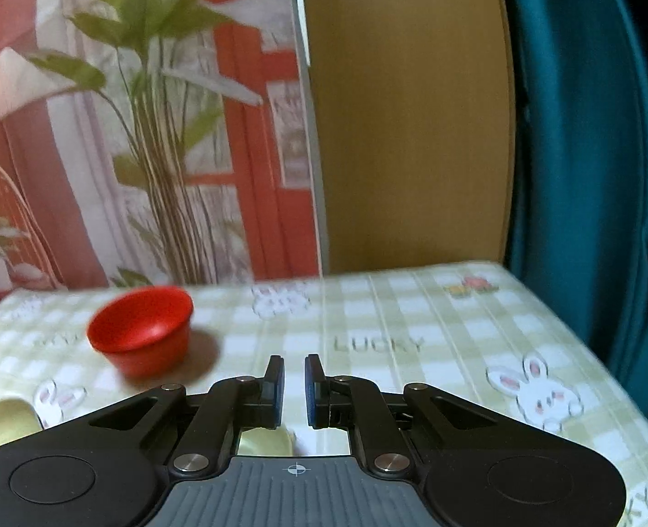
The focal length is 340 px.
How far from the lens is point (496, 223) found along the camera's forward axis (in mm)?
493

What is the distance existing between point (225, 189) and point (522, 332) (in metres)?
0.427

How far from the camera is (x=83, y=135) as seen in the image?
1.312 feet

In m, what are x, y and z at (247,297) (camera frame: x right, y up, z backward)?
(-0.103, -0.046, -0.450)

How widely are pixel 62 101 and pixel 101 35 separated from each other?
0.119 m

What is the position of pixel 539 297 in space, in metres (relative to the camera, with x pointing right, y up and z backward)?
(0.332, -0.047, -0.446)

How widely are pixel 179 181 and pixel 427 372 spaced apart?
41.3 centimetres

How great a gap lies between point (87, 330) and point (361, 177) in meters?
0.400

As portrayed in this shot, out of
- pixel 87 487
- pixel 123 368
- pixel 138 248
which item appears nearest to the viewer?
pixel 87 487

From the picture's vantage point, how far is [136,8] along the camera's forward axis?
12.67 inches

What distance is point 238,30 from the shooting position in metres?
0.365

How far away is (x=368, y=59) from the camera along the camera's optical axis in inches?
16.04

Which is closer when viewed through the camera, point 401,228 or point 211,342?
point 211,342

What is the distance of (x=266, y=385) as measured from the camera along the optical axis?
98 mm

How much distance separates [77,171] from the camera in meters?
0.428

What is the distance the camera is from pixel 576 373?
260 mm

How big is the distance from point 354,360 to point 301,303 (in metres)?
0.131

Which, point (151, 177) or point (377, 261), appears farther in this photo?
point (377, 261)

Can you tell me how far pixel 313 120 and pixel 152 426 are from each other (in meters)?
0.439

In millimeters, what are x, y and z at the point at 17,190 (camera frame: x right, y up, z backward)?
(-540, 143, -413)

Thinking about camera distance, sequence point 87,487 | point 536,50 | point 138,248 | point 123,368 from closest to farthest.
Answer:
1. point 87,487
2. point 123,368
3. point 536,50
4. point 138,248

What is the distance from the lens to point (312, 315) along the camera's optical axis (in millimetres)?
396

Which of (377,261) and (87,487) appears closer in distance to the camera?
(87,487)
